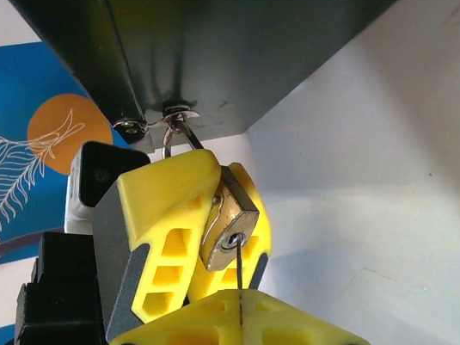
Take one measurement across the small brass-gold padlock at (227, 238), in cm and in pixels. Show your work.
Actual size ~ 3.2 cm
Endpoints: (219, 270), (241, 185)
Apparent size = sqrt((241 - 219)**2 + (270 - 185)**2) = 88 px
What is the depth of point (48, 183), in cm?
68.0
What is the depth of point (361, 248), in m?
0.128
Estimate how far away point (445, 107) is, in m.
0.078
